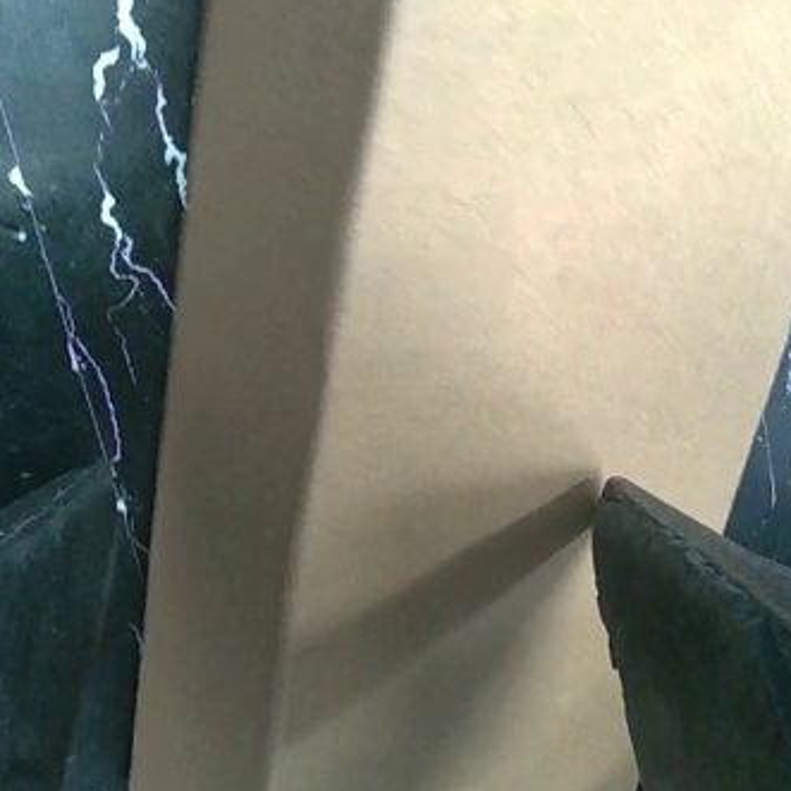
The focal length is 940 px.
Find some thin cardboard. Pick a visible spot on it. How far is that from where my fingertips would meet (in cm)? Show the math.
Where the fingertips would meet: at (349, 498), depth ≈ 14.9 cm
Thin cardboard: at (538, 56), depth ≈ 10.4 cm
Forward = object depth - fingertip depth = 10.4 - 14.9 = -4.5 cm
Right of the fingertips ≈ 2.2 cm
Down from the fingertips ≈ -5.5 cm
Straight-line distance = √(forward² + right² + down²) = √((-4.5)² + 2.2² + (-5.5)²) = 7.4 cm
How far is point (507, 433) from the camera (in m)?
0.129
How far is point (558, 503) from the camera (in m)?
0.141
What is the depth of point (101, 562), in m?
0.144
